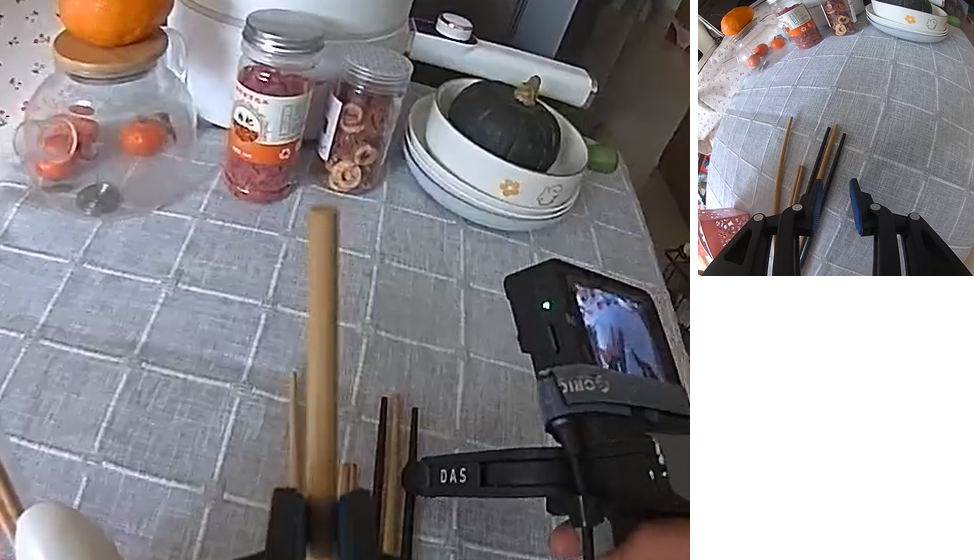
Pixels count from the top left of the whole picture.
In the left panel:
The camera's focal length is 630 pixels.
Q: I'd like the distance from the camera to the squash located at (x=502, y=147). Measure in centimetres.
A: Approximately 49 cm.
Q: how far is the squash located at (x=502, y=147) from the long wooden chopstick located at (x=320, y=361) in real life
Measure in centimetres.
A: Approximately 40 cm.
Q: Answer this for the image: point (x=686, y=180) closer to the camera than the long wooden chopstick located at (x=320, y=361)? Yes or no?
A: No.
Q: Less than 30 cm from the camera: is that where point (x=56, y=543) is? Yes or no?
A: Yes.
